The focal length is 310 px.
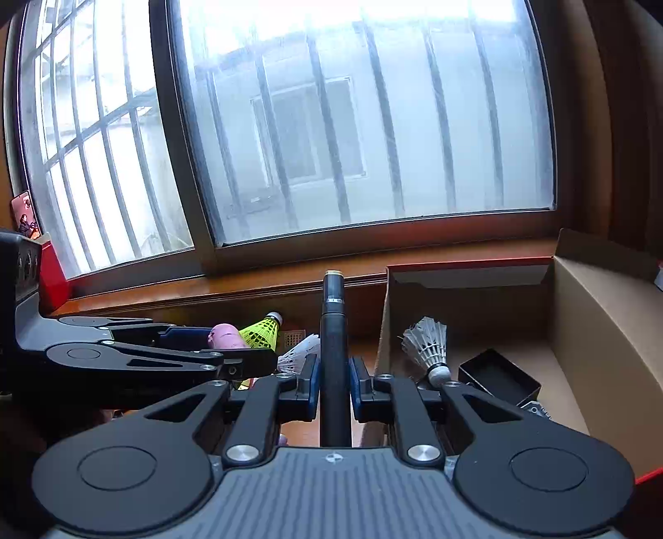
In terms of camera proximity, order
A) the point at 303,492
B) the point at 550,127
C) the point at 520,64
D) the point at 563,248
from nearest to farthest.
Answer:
the point at 303,492 < the point at 563,248 < the point at 550,127 < the point at 520,64

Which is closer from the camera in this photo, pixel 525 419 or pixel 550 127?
pixel 525 419

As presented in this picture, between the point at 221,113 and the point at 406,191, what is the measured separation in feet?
1.42

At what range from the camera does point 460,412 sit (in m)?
0.07

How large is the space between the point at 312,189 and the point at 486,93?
43.3 cm

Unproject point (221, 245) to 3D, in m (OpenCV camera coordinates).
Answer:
(-0.214, -0.083, 0.558)

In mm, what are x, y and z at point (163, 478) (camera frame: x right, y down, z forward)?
(-32, 36, 44)

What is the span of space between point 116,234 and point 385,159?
0.75 meters

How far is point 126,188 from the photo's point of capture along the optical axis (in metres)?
0.65

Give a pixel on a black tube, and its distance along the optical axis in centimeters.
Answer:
(334, 353), 13.5 centimeters

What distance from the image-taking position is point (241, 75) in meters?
0.51

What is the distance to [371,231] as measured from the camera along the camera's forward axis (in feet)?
1.66

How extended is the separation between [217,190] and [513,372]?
0.57 metres

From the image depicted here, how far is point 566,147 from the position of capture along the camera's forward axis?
0.38 metres

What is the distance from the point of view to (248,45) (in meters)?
0.48

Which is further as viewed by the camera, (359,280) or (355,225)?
(355,225)

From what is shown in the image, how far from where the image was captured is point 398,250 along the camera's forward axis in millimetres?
508

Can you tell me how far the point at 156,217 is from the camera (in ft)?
2.24
